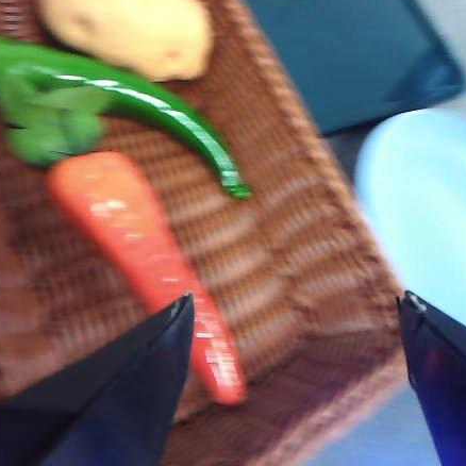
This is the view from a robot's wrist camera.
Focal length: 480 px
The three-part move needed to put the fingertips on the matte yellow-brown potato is 92 mm left, 80 mm up and 165 mm forward.
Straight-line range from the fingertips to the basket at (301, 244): 155 mm.
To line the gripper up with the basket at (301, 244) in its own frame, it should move 2 mm right and 47 mm down.
